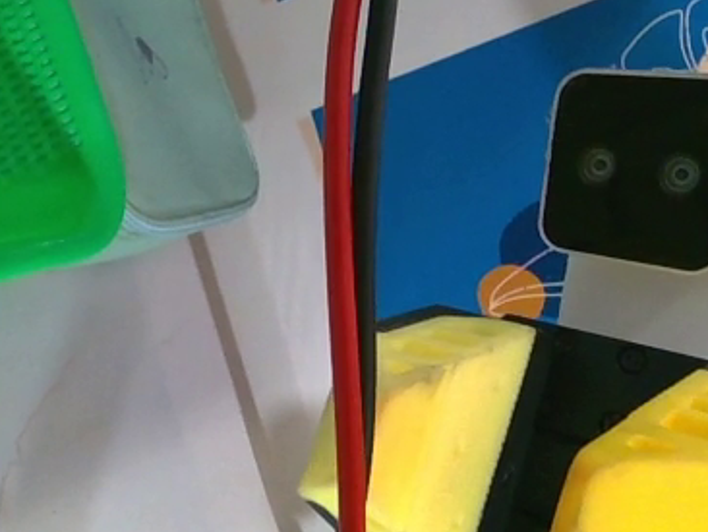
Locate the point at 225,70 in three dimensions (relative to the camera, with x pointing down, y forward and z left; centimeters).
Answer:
(-19.5, 77.4, 12.9)

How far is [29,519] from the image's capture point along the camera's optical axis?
43.7 cm

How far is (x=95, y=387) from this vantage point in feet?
1.733

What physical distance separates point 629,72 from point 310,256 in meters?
0.597

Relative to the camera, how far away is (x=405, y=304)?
734 mm

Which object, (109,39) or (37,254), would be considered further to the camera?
(109,39)

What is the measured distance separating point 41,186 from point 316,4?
0.383m

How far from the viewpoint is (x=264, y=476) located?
2.322ft

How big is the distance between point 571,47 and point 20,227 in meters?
0.482

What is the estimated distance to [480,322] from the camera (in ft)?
0.527

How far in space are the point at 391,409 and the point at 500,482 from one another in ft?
0.194

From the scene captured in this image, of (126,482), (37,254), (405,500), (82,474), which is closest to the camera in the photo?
(405,500)

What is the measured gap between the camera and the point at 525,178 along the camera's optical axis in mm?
696

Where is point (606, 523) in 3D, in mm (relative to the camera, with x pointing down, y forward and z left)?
(31, 89, -30)

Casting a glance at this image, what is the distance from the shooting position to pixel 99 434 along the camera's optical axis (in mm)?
516

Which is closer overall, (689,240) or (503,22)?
(689,240)

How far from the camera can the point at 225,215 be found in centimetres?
59.9

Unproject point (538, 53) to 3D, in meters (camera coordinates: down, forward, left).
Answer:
(-0.187, 0.687, -0.163)

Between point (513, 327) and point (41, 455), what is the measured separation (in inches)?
15.51

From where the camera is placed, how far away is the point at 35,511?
44.3 centimetres

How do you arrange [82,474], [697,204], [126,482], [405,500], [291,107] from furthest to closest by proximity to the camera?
[291,107] > [126,482] > [82,474] > [697,204] > [405,500]

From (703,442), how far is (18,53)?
457 mm

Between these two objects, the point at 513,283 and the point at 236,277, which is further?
the point at 236,277
